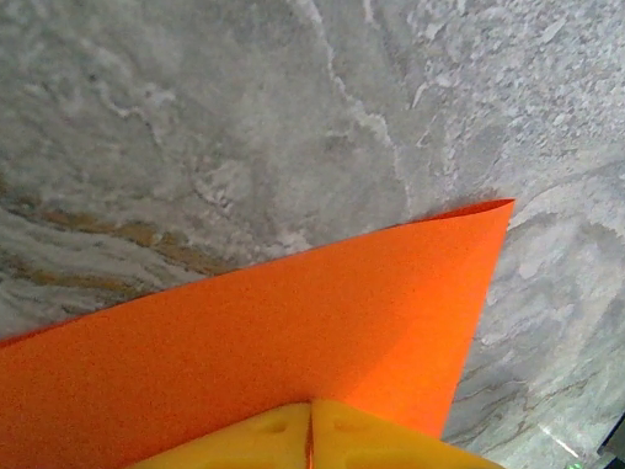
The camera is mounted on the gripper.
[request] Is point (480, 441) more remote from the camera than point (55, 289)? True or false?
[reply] true
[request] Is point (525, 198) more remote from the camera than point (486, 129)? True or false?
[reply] true
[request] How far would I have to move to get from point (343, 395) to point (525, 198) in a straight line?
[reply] roughly 5.7 centimetres
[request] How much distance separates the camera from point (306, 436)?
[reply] roughly 7.4 centimetres
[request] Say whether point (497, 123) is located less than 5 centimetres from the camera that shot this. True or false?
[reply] false
